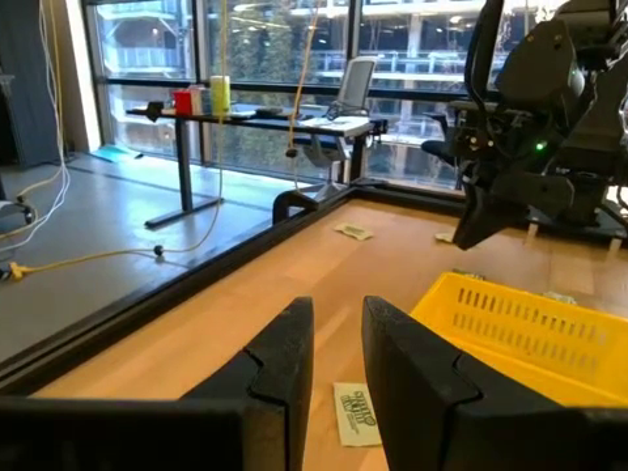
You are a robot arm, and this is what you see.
**Question:** Depth estimate for pixel x=297, y=385, please. Measure in feet. Just the number.
**Answer:** 0.2

**Question:** So which is further, pixel x=212, y=301 or pixel x=109, y=301?
**Answer:** pixel x=109, y=301

**Question:** what depth is pixel x=251, y=28 at
Measure in feet. Just the number.
**Answer:** 11.0

**Question:** What depth does the camera see pixel x=410, y=111 at? Measure in feet. Just the number.
**Answer:** 10.4

**Question:** How much depth separates pixel x=72, y=264 from pixel x=34, y=100? Measure in feet. Just the number.
**Answer:** 4.5

